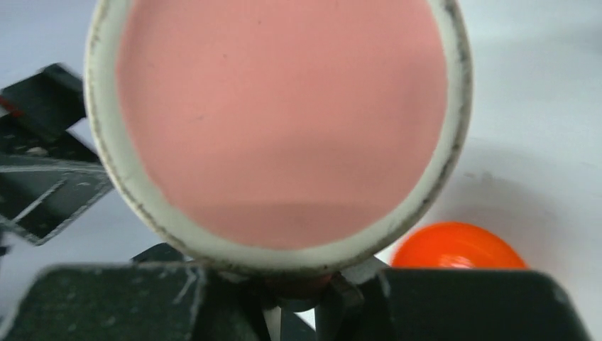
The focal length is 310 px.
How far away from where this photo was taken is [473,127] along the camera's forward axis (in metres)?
0.30

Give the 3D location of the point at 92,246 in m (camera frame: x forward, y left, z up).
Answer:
(0.694, 0.477, -0.168)

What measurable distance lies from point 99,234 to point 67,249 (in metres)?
0.06

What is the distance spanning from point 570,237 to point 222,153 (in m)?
0.28

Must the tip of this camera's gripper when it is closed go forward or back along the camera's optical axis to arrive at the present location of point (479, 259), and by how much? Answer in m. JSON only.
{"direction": "forward", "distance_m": 0.093}

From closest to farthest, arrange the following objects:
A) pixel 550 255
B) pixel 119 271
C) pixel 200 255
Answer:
pixel 119 271 → pixel 200 255 → pixel 550 255

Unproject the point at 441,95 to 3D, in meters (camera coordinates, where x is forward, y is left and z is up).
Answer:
(0.068, -0.031, 0.017)

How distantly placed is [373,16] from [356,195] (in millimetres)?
39

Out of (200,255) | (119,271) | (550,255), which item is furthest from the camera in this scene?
(550,255)

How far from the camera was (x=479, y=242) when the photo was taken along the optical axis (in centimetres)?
23.6

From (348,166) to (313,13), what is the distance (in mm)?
34

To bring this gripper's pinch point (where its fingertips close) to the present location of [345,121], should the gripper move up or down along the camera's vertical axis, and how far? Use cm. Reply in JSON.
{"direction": "up", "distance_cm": 2.9}

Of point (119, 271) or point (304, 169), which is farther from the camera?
point (304, 169)

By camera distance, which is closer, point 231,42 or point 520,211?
point 231,42

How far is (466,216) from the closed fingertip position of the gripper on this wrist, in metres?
0.21

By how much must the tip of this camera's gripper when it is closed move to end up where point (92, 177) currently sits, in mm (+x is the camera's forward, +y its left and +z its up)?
(54, 138, 15)

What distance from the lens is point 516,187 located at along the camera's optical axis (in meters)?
0.27

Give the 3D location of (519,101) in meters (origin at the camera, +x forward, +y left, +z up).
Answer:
(0.279, -0.200, 0.066)

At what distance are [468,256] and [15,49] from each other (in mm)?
769

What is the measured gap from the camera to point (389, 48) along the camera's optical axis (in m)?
0.07

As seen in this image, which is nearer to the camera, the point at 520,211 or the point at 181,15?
the point at 181,15

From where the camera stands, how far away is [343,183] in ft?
0.22

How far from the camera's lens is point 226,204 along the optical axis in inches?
2.52

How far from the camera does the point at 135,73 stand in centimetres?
6.6

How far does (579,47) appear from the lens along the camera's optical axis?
257mm

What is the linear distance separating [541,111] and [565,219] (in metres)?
0.09

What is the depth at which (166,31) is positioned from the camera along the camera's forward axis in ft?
0.22
